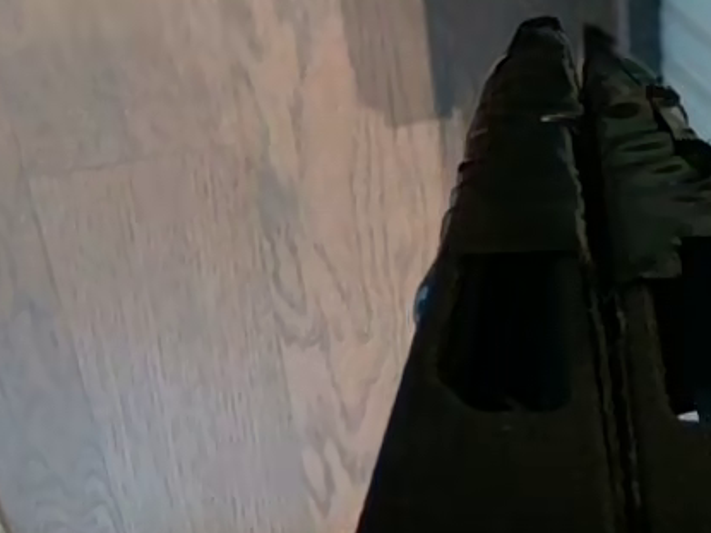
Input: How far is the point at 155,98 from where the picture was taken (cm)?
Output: About 66.1 centimeters
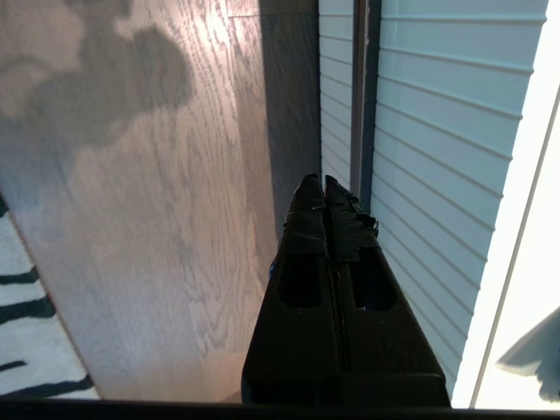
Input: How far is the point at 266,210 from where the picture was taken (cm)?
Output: About 64.4 centimeters
